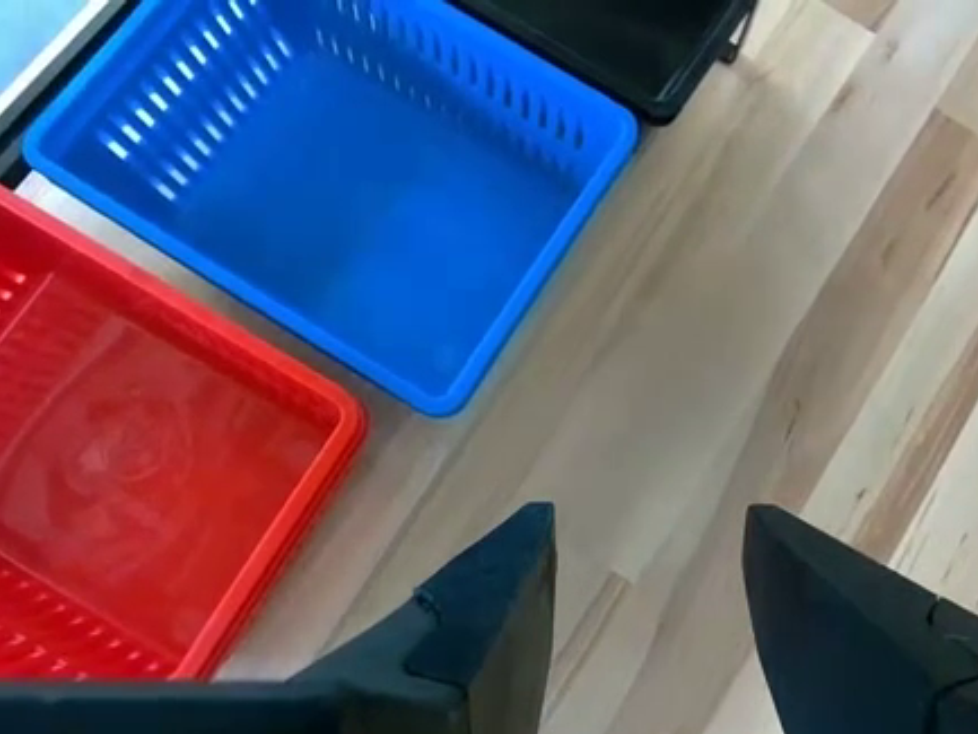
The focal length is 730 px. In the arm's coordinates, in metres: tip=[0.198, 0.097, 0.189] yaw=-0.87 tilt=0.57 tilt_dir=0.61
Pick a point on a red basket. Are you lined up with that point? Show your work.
Red basket: pixel (73, 452)
Going straight down, the gripper lands at: (594, 563)
Offset right in the image ~ -0.201 m
Offset up in the image ~ 0.038 m
Image right, in the arm's axes = (cos(yaw), sin(yaw)) = (cos(-0.87), sin(-0.87)) = (0.645, -0.764)
Image up, in the arm's axes = (-sin(yaw), cos(yaw)) = (0.764, 0.645)
Move = offset right * image right + offset up * image up = -0.201 * (0.645, -0.764) + 0.038 * (0.764, 0.645) = (-0.101, 0.178) m
Goal = tip + move = (0.198, 0.097) + (-0.101, 0.178) = (0.097, 0.275) m
Length of the move = sqrt((-0.101)**2 + 0.178**2) = 0.205 m
Lined up (within 0.02 m)? 0.205 >= 0.02, so no
